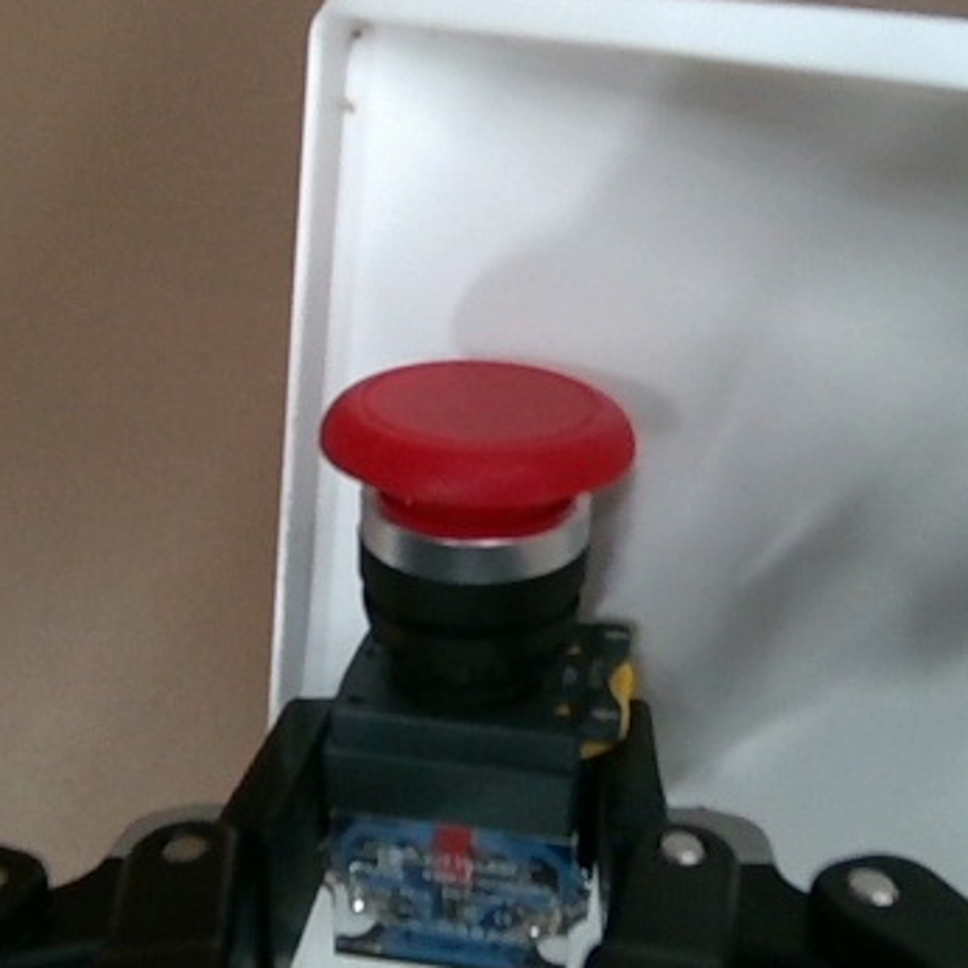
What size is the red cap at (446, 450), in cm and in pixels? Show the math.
Real size ≈ 3.8 cm
Opposite edges: (325, 450), (633, 450)
Size in pixels = 633 − 325 = 308 px
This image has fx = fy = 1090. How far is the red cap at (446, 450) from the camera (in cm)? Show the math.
Distance = focal length × real size / size in pixels = 1090 × 3.8 / 308 = 13.4 cm
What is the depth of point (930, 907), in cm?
10.5
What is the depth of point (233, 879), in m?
0.112
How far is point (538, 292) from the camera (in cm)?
16.0
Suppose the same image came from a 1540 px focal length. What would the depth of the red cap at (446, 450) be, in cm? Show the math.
Distance = focal length × real size / size in pixels = 1540 × 3.8 / 308 = 19.0 cm
